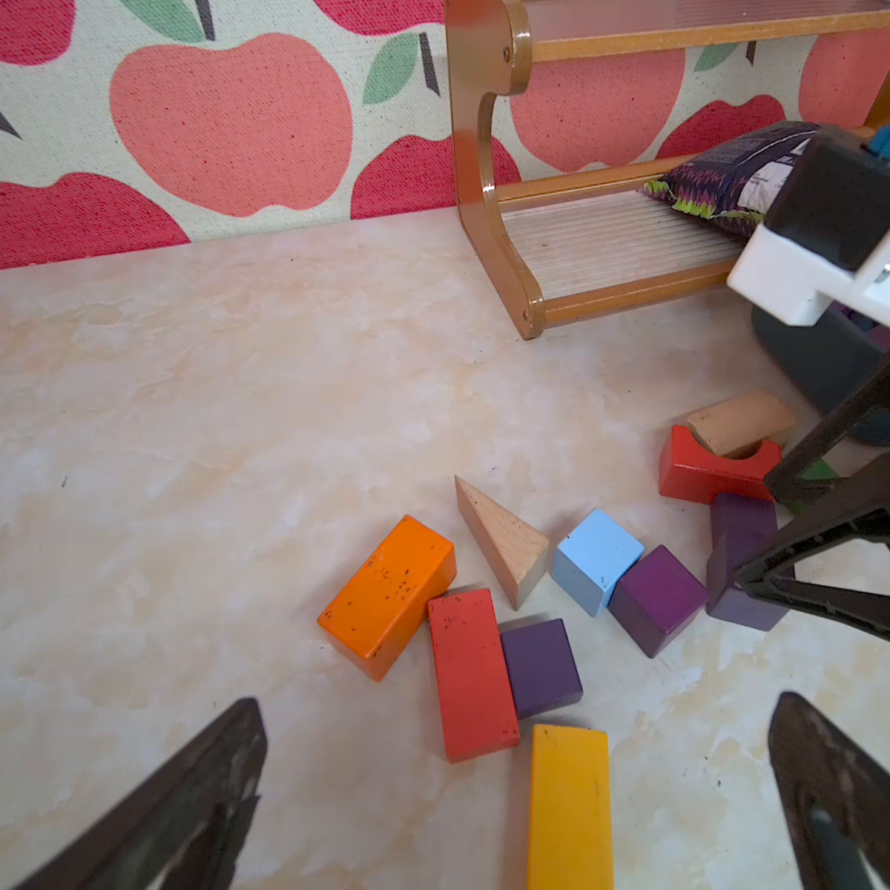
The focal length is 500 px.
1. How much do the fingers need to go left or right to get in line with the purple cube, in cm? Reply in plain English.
I'd say 1.2cm to the right.
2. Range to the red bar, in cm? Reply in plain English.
The depth is 20.8cm.
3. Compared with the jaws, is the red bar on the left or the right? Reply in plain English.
Left, as far as I can tell.
